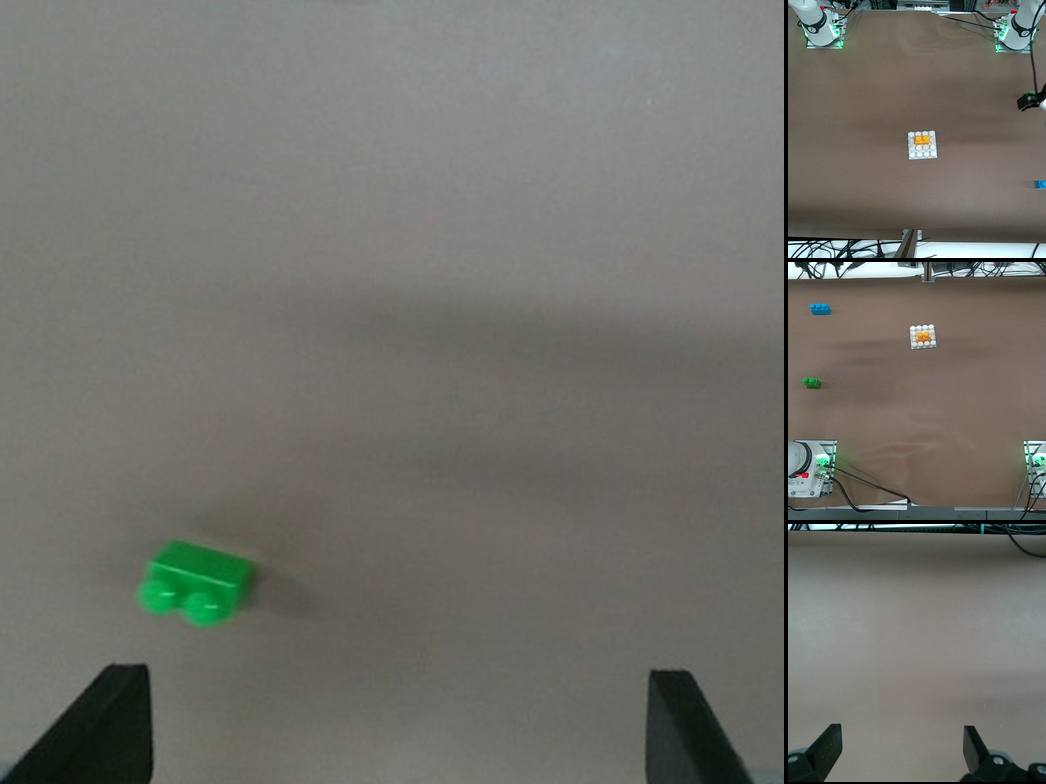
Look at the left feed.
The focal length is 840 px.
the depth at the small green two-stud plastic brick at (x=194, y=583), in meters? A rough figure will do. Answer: around 0.60 m
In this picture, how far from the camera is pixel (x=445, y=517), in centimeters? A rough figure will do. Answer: around 60 cm
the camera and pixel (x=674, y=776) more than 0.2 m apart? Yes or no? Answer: no
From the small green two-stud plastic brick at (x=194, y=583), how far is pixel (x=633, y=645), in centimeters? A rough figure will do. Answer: around 31 cm
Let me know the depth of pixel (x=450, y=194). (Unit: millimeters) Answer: around 536 mm
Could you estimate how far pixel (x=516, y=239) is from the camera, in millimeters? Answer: around 536 mm
